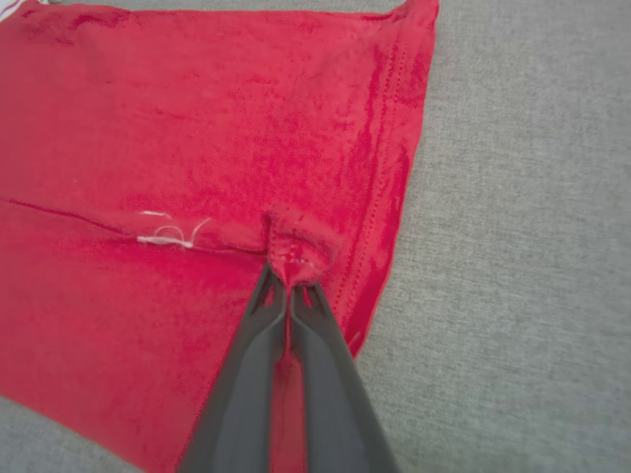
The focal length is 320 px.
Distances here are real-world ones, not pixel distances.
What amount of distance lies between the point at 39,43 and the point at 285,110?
20.4 cm

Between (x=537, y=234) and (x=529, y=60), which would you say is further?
(x=529, y=60)

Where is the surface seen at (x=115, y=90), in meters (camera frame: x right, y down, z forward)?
(-0.121, -0.088, 0.179)

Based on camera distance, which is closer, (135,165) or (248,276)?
(248,276)

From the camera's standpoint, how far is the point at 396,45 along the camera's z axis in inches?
6.19

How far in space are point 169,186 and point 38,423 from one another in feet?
0.394

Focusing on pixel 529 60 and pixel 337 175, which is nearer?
pixel 337 175

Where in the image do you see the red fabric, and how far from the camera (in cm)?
(119, 165), 15.8 cm

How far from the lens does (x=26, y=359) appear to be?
4.97 inches

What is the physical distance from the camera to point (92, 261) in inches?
5.42

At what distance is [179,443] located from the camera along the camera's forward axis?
0.374 ft

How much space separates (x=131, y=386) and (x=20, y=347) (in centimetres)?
5.9

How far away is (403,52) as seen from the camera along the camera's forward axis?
6.14 inches

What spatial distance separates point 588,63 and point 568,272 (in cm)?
11.4

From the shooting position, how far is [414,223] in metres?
0.139

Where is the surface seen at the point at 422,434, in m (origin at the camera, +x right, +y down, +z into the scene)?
(0.036, 0.068, 0.114)

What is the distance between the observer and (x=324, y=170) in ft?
0.482

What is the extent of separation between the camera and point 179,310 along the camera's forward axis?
13.0 cm
